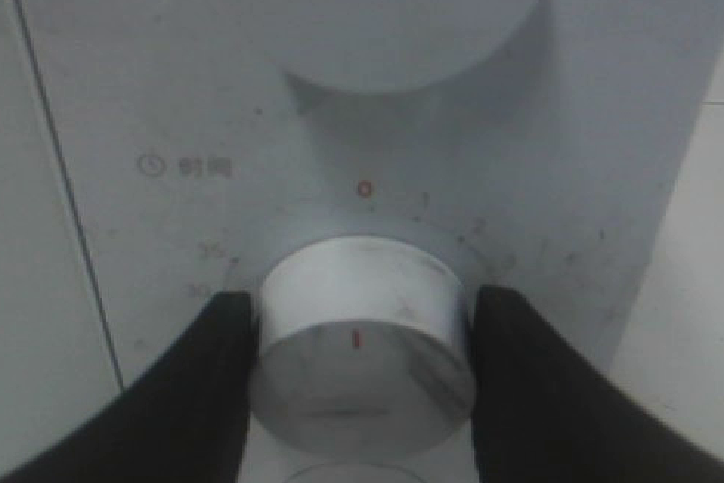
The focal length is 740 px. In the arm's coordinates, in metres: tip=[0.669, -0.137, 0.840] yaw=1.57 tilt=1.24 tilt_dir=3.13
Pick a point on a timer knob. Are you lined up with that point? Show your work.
Timer knob: pixel (359, 350)
Going straight down, the gripper lands at: (359, 343)
Gap right in the image: about -0.001 m
Gap up in the image: about -0.007 m
Image right, in the arm's axes = (cos(yaw), sin(yaw)) = (cos(1.57), sin(1.57)) = (0.001, 1.000)
Image up, in the arm's axes = (-sin(yaw), cos(yaw)) = (-1.000, 0.001)
Move = gap right * image right + gap up * image up = -0.001 * (0.001, 1.000) + (-0.007) * (-1.000, 0.001) = (0.007, -0.001) m
Goal = tip + move = (0.669, -0.137) + (0.007, -0.001) = (0.676, -0.138) m
Distance to move = sqrt(0.007^2 + (-0.001)^2) = 0.007 m
Lined up (within 0.02 m)? 0.007 < 0.02, so yes
